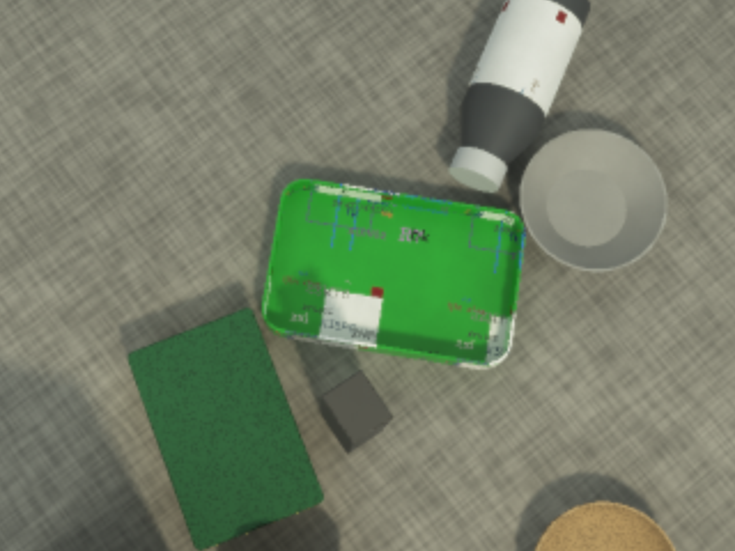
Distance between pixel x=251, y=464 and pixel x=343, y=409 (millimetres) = 87 millimetres
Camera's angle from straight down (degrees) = 12°
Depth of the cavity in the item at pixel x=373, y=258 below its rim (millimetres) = 18 millimetres
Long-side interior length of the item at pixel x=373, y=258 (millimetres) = 136 millimetres
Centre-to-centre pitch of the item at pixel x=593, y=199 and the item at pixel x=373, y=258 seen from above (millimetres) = 119 millimetres
